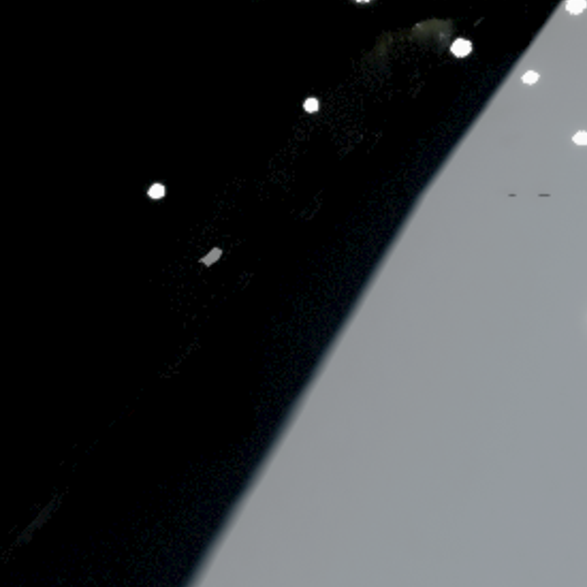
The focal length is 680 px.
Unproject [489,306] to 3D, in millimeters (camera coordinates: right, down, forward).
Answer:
(1526, 53, 6177)

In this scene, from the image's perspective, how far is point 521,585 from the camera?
4.31 meters

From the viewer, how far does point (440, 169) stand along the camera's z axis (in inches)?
328

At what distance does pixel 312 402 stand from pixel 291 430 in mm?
311

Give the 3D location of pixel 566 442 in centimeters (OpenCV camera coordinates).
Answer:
(164, 89, 498)

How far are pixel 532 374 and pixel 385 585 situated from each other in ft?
6.31

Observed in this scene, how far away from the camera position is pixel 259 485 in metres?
5.18

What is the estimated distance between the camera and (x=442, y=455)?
16.7 ft

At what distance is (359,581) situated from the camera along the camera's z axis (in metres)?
4.48

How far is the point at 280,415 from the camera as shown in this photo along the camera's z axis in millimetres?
5664

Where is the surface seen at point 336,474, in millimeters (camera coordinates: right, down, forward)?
(226, 1218, 5113)

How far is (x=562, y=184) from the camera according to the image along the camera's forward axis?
7.40m

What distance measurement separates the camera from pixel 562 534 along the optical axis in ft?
14.7

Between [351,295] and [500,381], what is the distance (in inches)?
64.4

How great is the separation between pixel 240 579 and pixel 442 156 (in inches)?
223

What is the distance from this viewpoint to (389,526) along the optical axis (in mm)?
4726

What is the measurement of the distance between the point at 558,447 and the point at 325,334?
6.69 feet

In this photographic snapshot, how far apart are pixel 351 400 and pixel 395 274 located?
5.31ft
